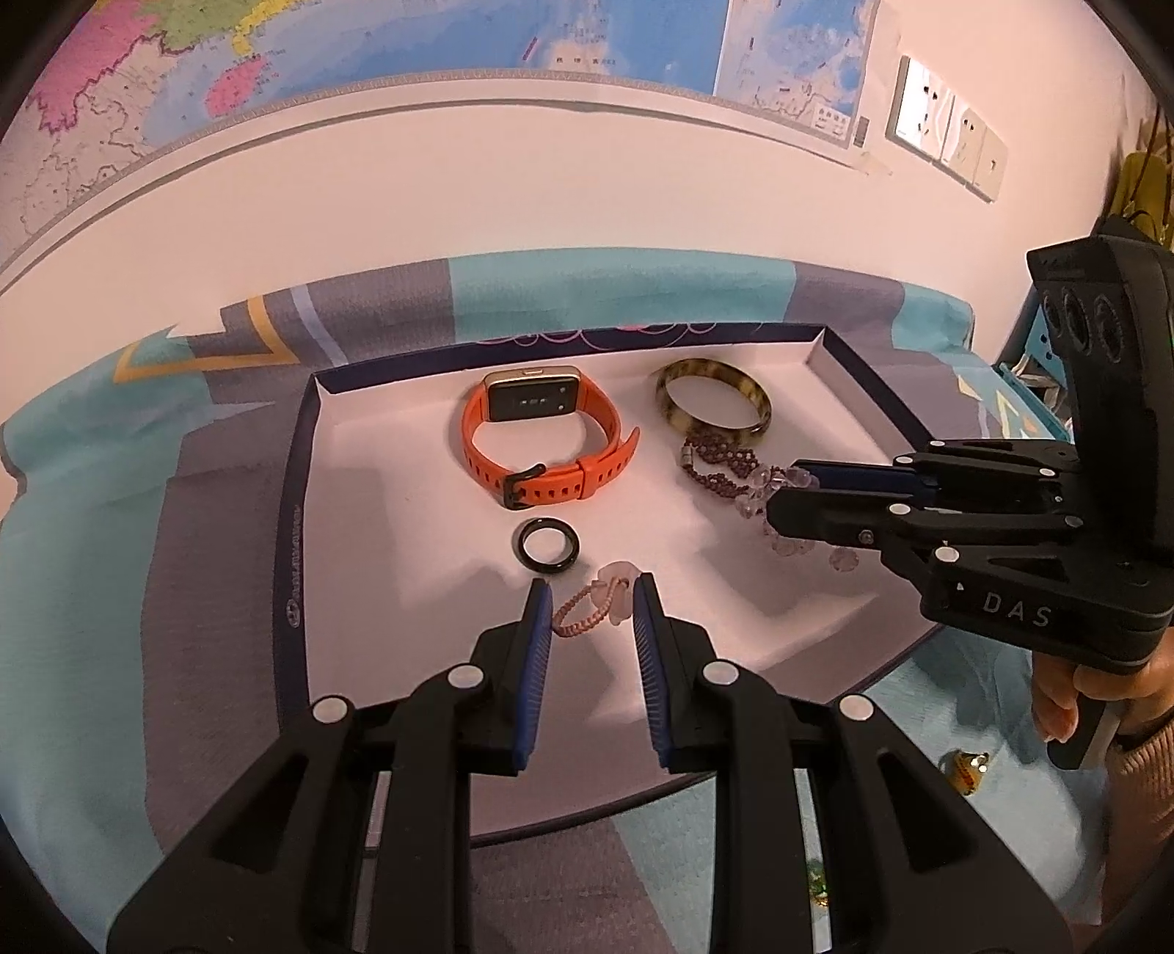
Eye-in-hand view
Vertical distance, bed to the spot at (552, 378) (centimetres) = 2
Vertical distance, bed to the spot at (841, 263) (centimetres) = 4
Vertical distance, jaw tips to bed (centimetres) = 2
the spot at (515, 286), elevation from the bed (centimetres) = 2
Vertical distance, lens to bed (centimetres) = 14
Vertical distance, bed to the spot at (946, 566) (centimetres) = 7
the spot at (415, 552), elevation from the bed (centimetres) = 0
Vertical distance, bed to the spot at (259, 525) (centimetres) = 0
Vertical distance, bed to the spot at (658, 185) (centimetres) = 8
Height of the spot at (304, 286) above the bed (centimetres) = 4
